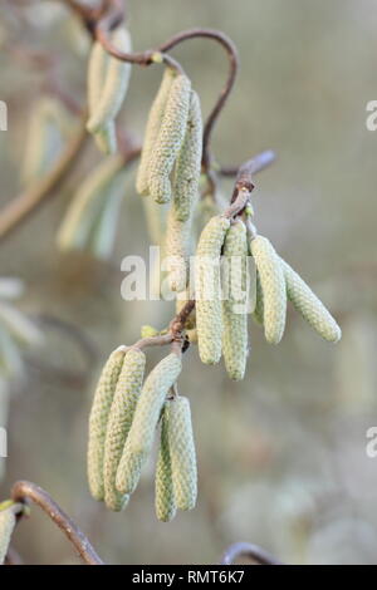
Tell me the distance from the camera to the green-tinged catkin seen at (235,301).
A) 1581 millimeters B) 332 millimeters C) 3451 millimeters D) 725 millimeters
B
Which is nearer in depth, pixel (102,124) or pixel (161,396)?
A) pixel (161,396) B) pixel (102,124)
A
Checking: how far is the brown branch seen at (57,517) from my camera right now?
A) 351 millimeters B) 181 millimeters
A
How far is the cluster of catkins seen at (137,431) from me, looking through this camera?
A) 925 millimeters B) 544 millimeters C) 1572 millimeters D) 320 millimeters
D
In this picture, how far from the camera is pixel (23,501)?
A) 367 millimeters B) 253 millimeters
A
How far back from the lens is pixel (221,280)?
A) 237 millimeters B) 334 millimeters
B
